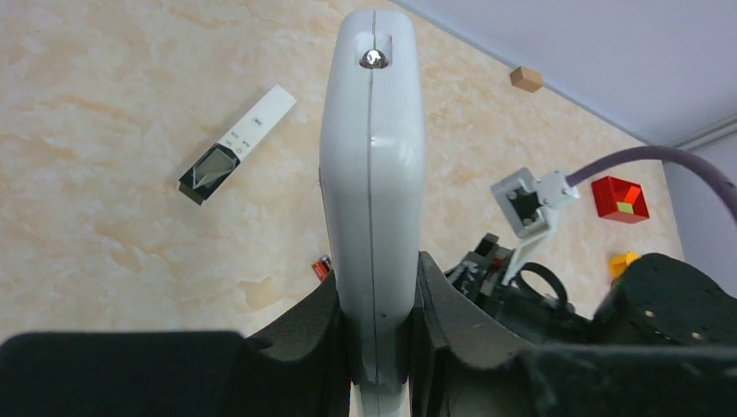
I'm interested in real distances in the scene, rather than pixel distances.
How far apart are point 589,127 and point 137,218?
2.479 feet

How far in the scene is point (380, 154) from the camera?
67 mm

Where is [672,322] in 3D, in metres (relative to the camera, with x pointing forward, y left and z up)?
(0.208, -0.153, -0.057)

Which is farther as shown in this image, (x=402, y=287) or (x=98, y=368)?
(x=402, y=287)

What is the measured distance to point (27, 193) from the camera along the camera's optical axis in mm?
344

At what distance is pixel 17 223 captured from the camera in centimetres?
33.4

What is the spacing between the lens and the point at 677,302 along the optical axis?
0.215m

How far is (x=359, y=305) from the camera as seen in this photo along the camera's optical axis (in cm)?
9.1

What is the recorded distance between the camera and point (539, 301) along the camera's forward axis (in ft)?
0.952

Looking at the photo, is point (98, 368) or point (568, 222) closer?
point (98, 368)

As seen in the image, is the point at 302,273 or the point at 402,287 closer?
the point at 402,287

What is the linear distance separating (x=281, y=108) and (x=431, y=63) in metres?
0.278

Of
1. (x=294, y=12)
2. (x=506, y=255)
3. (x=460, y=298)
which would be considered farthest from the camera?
(x=294, y=12)

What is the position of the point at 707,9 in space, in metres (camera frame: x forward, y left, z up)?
(0.624, -0.516, 0.303)

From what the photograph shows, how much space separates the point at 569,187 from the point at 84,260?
36.2cm

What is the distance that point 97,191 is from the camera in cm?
36.7

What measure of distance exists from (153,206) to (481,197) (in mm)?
396

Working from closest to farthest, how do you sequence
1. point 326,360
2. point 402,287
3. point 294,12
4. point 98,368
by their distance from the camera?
1. point 98,368
2. point 326,360
3. point 402,287
4. point 294,12

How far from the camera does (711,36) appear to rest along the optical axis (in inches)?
26.18

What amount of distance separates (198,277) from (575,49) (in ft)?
2.256

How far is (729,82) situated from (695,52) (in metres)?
0.118

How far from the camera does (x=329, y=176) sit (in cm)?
7.0

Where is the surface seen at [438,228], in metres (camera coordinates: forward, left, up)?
(0.527, -0.086, -0.025)
